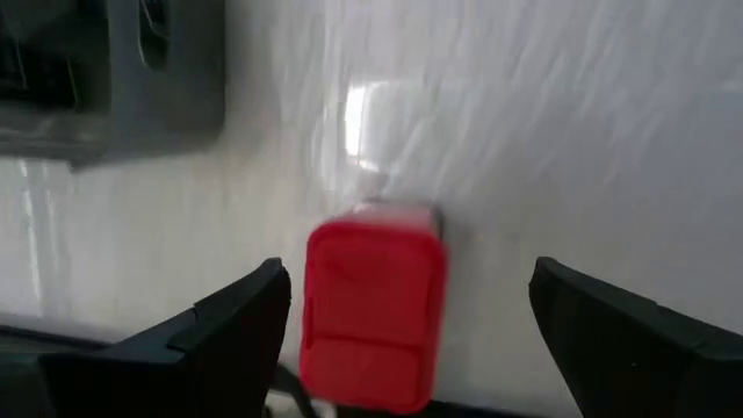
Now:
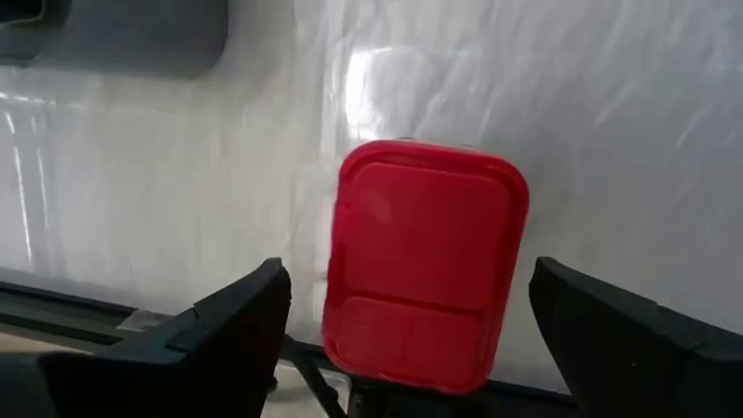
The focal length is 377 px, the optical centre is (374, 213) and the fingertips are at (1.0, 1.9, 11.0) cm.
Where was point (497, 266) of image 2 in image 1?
[424, 314]
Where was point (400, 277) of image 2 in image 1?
[354, 324]
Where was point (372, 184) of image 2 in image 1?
[332, 252]
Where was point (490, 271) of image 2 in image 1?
[420, 317]
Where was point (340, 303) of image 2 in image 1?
[311, 344]
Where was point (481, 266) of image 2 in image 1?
[413, 314]
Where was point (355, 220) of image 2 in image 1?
[320, 279]
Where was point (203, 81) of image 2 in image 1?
[209, 150]
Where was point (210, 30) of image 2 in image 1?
[209, 111]
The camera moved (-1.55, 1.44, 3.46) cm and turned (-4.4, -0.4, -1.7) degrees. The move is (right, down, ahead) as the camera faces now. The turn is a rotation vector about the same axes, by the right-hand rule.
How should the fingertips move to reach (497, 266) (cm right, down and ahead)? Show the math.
Match in image 1: (424, 314)
Lens distortion: small
Without the rotation = (424, 314) rotated by (4.4, 0.4, 1.7) degrees = (423, 285)
Parallax in x = 423 − 497 = -74 px
Pixels from centre = 423 − 374 = 49 px
Depth = (focal length × move right − pixels from centre × move ahead) ÷ parallax = (377 × (-1.55) − 49 × 3.46) ÷ (-74) = (-584.35 − 169.54) ÷ (-74) = -753.89 ÷ (-74) = 10.2 cm
Right of the camera = (x − centre x) × depth ÷ focal length = (497 − 374) × 10.2 ÷ 377 = 3.3 cm
Down from the camera = (y − centre y) × depth ÷ focal length = (266 − 213) × 10.2 ÷ 377 = 1.4 cm
From the fingertips = (right, down, depth) − fingertips = (3.3, 1.4, 10.2) − (1.0, 1.9, 11.0) = (2.3, -0.5, -0.8) cm
If I closed now, would that point be between the fingertips? maybe
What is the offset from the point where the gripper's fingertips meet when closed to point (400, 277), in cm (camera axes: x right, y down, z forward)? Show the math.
Match in image 1: (354, 324)
Lens distortion: small
Without the rotation = (354, 324) rotated by (4.4, 0.4, 1.7) degrees = (354, 293)
Parallax in x = 354 − 400 = -46 px
Pixels from centre = 354 − 374 = -20 px
Depth = (focal length × move right − pixels from centre × move ahead) ÷ parallax = (377 × (-1.55) − (-20) × 3.46) ÷ (-46) = (-584.35 − (-69.2)) ÷ (-46) = -515.15 ÷ (-46) = 11.2 cm
Right of the camera = (x − centre x) × depth ÷ focal length = (400 − 374) × 11.2 ÷ 377 = 0.8 cm
Down from the camera = (y − centre y) × depth ÷ focal length = (277 − 213) × 11.2 ÷ 377 = 1.9 cm
From the fingertips = (right, down, depth) − fingertips = (0.8, 1.9, 11.2) − (1.0, 1.9, 11.0) = (-0.2, 0.0, 0.2) cm
If I closed now, would that point be between the fingertips? yes
